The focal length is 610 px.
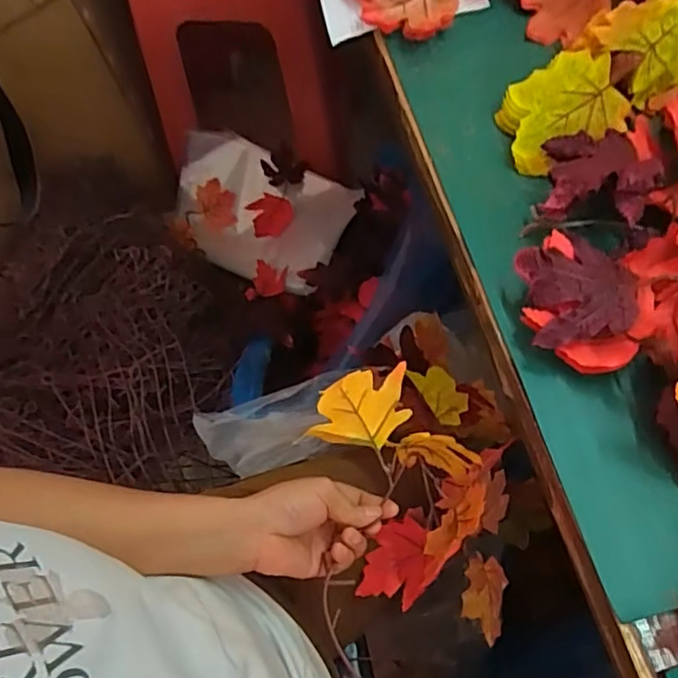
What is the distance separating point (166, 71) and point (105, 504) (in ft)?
3.190

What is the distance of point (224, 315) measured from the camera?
1.140 m

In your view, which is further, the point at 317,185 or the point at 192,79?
the point at 192,79

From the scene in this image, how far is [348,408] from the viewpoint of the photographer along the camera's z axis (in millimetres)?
466

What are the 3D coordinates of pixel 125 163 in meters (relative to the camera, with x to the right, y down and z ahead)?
(-0.409, -0.313, 1.342)

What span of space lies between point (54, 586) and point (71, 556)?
27mm

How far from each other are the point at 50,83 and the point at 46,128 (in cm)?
10.7

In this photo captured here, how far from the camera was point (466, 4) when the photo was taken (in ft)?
1.910

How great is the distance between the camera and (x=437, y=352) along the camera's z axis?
2.417 ft

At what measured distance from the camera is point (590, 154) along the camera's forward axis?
0.474 meters

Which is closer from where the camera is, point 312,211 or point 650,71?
point 650,71

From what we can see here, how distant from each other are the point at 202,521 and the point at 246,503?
0.033m

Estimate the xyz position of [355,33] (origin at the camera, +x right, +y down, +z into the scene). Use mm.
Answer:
(19, -245, 589)

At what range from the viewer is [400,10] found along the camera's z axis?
57.6 centimetres

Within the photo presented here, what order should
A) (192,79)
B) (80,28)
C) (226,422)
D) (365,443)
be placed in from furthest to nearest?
(192,79) > (80,28) > (226,422) > (365,443)

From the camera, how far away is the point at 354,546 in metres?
0.443

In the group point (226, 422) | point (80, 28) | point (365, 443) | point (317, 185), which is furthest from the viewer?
point (317, 185)

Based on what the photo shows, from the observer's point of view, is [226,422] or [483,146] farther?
[226,422]

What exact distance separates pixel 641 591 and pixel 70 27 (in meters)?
1.148

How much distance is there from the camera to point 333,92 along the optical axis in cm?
123.5

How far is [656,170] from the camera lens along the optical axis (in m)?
0.441

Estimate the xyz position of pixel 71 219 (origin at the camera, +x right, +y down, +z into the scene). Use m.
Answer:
(-0.450, -0.178, 1.157)

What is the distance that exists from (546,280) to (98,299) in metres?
0.916
